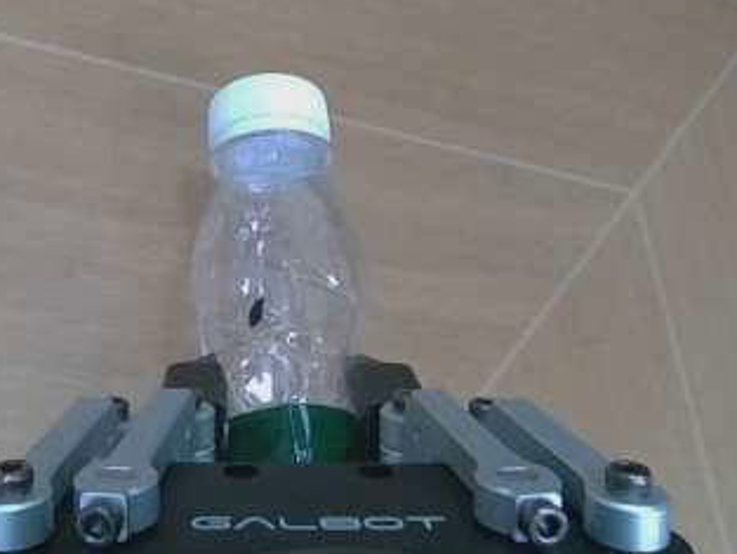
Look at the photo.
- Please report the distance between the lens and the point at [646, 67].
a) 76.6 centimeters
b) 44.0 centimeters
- b
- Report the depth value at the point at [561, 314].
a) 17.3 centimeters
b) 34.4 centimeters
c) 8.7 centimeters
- b
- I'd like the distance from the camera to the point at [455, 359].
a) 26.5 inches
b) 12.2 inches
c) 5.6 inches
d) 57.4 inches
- b
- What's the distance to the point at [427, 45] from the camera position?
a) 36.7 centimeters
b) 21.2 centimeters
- a
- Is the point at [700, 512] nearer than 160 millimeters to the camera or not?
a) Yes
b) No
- b
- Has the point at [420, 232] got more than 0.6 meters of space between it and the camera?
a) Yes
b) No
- b
